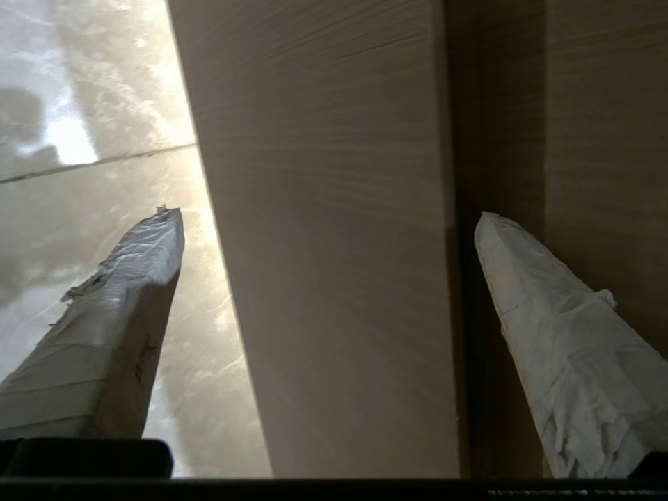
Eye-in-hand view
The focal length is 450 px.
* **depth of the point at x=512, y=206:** 148 mm
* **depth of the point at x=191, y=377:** 606 mm
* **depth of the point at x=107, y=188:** 517 mm
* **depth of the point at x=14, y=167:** 465 mm
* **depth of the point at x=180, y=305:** 589 mm
